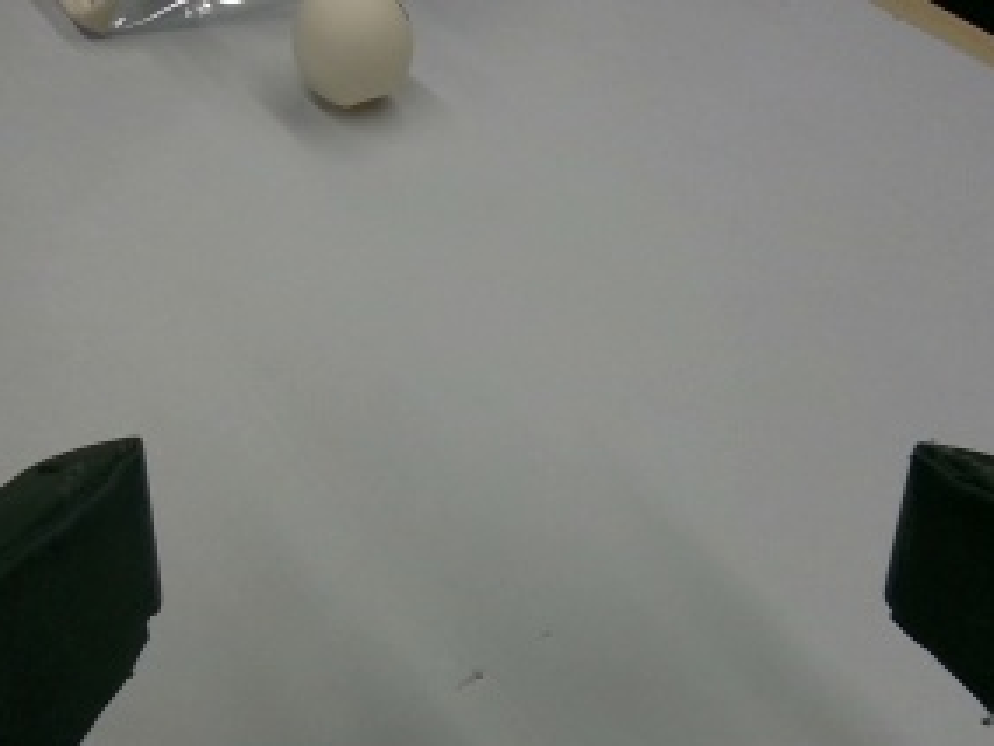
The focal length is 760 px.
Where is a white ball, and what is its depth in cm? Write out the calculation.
Position in the image: (348, 43)
Edges: (295, 54), (411, 54)
Size in pixels = 411 − 295 = 116 px
Physical size ≈ 3.7 cm
Distance from the camera = focal length × physical size ÷ size in pixels = 760 × 3.7 ÷ 116 = 24.2 cm
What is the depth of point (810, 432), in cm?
20.6
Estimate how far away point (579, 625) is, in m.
0.165
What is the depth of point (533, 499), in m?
0.182
